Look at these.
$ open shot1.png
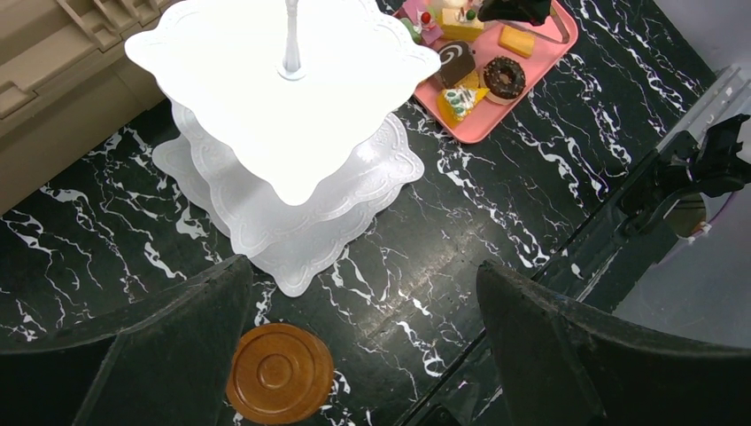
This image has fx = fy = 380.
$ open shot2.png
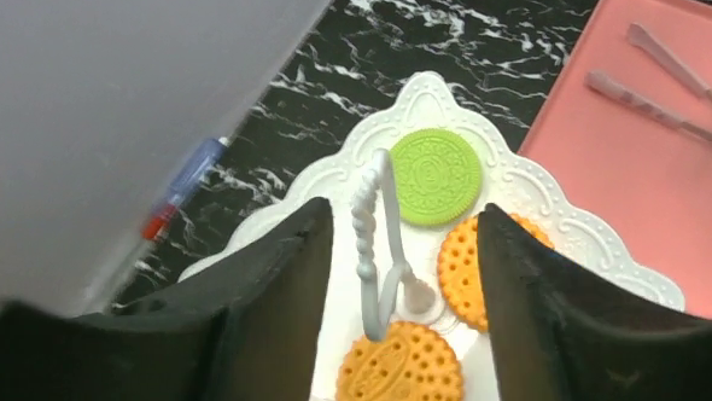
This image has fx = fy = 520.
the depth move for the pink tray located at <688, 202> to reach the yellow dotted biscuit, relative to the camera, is closer
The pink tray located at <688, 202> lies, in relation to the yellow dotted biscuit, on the right side of it in the image.
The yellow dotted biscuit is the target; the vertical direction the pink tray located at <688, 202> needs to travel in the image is down.
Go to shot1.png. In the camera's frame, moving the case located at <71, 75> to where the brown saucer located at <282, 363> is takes 14.4 cm right, 28.1 cm down and 12.8 cm forward.
